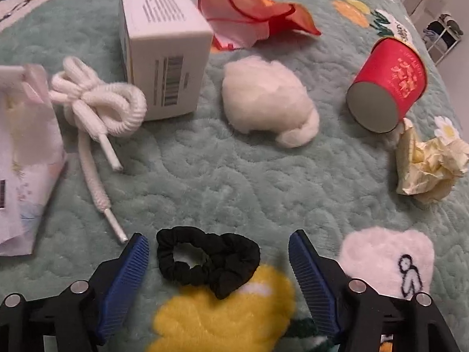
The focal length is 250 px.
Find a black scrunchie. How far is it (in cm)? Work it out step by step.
Position in the image: (208, 260)
Edge pixels: (156, 255), (255, 271)
Size in pixels = √((255 - 156)² + (271 - 255)²) = 100 px
Real size ≈ 4.8 cm
Distance from the camera = focal length · real size / size in pixels = 250 · 4.8 / 100 = 12.0 cm
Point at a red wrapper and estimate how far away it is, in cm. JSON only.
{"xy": [242, 5], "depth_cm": 18.4}
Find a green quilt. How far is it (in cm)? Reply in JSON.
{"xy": [218, 183], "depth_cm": 14.3}
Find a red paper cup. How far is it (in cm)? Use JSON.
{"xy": [388, 86], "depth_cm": 14.7}
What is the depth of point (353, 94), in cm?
17.7
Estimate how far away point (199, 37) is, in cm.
10.9
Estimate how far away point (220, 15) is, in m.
0.203
